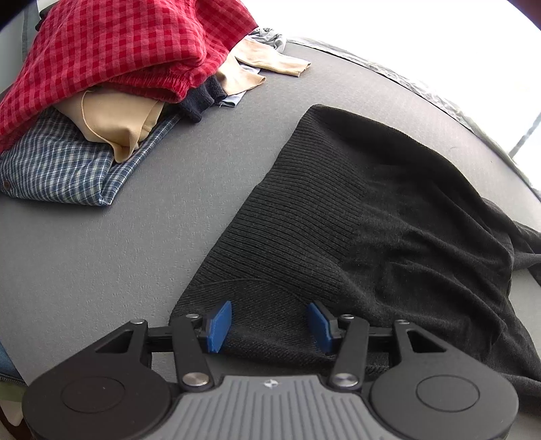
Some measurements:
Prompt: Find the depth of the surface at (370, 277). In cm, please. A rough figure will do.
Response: 19 cm.

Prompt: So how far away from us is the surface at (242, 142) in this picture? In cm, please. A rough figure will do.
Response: 25 cm.

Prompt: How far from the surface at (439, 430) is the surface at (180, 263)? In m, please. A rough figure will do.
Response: 0.18 m.

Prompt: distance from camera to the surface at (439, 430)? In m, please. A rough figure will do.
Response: 0.03 m.

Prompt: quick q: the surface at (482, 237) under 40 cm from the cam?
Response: Yes.

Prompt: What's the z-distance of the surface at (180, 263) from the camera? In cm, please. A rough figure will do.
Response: 18 cm.

